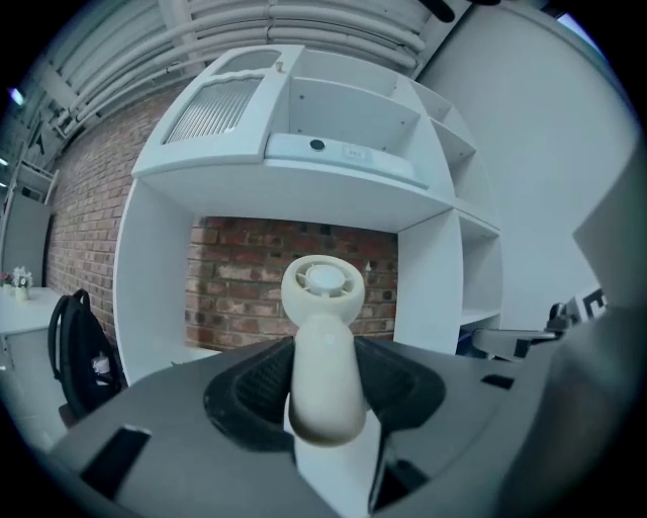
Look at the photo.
(1) farther from camera: point (384, 291) or the fan seen at (321, 349)?
Solution: Point (384, 291) is the more distant one.
(2) Say the depth of point (363, 151).
Solution: The depth is 249 mm.
(3) Camera-to-point (240, 181) range?
Solution: Its depth is about 259 mm.
(4) which of point (208, 171) and point (405, 175) does the camera see from farther away
Solution: Point (405, 175) is deeper.
